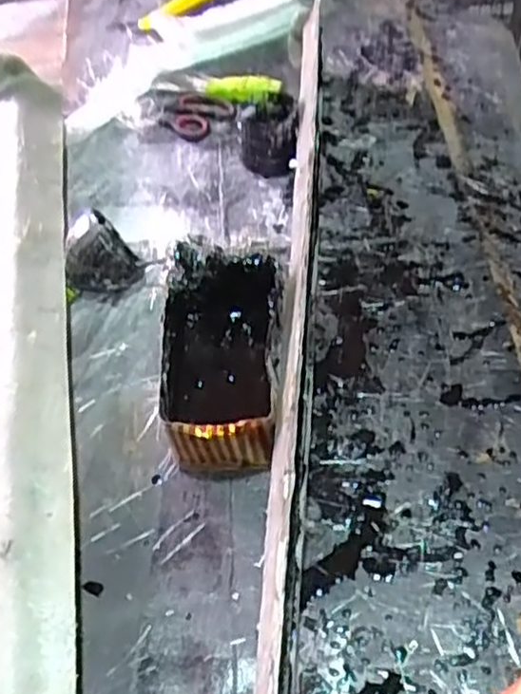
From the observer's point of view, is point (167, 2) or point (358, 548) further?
point (167, 2)

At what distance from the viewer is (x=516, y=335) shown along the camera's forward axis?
701 millimetres

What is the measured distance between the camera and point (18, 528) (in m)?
0.571

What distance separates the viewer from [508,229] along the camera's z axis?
80.6 cm

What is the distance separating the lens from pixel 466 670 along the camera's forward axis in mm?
519

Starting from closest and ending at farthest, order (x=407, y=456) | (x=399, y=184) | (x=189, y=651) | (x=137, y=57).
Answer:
(x=189, y=651) → (x=407, y=456) → (x=399, y=184) → (x=137, y=57)

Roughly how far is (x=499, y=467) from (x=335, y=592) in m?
0.183

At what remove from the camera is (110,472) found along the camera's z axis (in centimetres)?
64.5

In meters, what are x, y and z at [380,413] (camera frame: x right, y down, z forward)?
(0.114, 0.063, 0.663)

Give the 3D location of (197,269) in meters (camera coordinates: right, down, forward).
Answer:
(-0.057, -0.071, 0.646)

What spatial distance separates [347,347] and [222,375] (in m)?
0.132

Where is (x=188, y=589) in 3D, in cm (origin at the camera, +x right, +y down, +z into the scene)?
(-5.9, 19.9, 57.9)

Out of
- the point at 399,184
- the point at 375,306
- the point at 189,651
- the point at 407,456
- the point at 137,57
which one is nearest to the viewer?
the point at 189,651

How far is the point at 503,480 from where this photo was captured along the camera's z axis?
60.2 centimetres

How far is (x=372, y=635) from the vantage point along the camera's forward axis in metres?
0.542

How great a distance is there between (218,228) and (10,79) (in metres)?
0.361

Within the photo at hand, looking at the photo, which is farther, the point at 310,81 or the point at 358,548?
the point at 310,81

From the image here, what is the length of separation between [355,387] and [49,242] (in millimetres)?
361

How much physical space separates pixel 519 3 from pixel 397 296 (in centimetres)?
169.8

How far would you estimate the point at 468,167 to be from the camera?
0.865m

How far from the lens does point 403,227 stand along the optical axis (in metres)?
0.805

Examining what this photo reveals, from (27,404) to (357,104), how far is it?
0.601 metres

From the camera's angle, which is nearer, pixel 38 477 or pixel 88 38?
pixel 38 477
